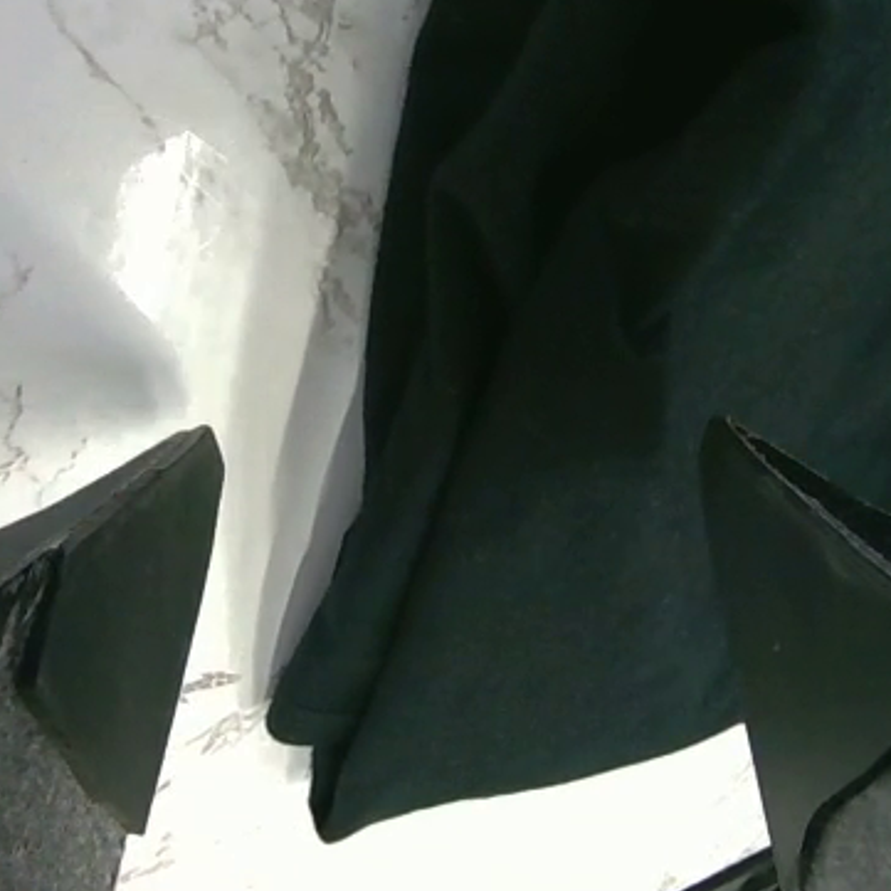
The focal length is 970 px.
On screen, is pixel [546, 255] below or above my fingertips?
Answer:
above
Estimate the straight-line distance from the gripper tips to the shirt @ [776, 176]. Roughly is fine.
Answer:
around 6 centimeters
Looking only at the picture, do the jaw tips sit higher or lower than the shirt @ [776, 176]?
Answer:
lower
